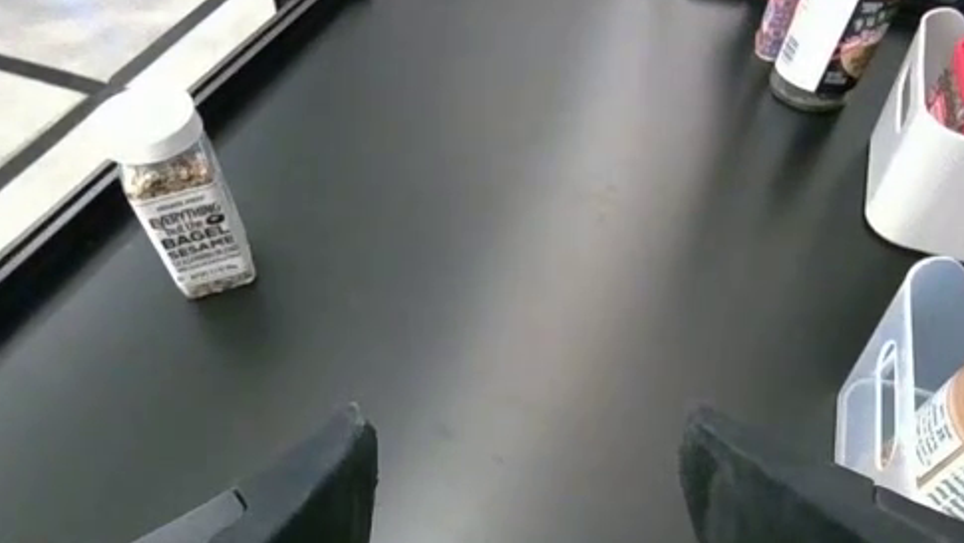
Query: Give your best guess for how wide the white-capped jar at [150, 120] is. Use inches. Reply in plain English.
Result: About 1.7 inches across.
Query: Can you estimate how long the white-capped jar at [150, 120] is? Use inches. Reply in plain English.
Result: 4.4 inches.
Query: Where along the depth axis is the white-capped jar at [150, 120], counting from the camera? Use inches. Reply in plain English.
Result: It's 11.7 inches away.
